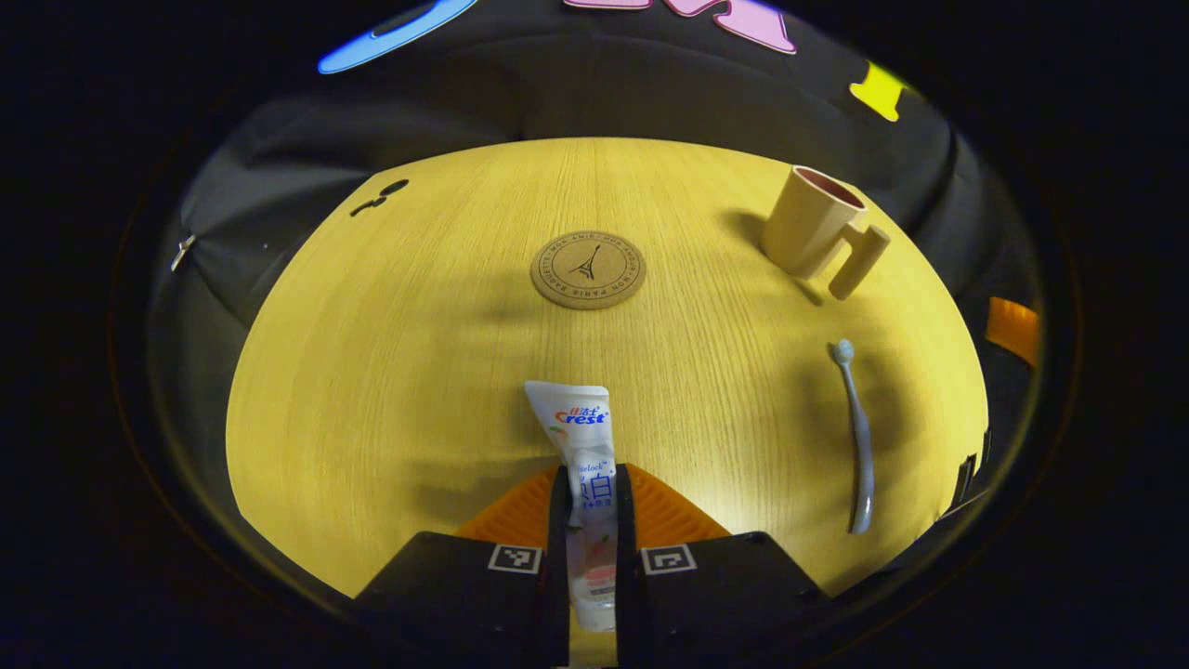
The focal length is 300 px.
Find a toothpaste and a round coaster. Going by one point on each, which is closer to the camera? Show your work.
Toothpaste: at (571, 407), depth ≈ 13.6 cm
Round coaster: at (588, 266), depth ≈ 23.4 cm
Compare the depths: 13.6 < 23.4
Answer: toothpaste
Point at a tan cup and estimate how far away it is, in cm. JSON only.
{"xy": [819, 210], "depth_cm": 16.4}
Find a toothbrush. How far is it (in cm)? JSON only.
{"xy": [843, 351], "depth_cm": 18.4}
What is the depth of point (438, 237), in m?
0.261
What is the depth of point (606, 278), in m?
0.227
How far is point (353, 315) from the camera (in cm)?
21.0
